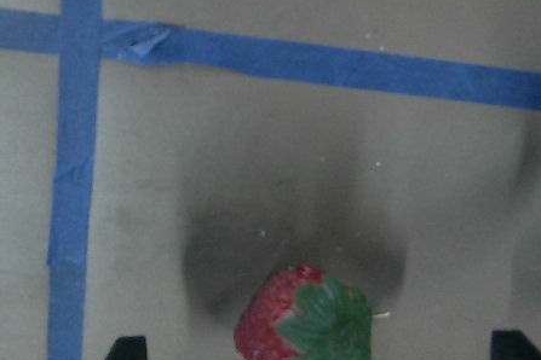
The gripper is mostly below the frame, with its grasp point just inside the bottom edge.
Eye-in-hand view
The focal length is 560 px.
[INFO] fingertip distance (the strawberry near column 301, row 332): 1 inch.
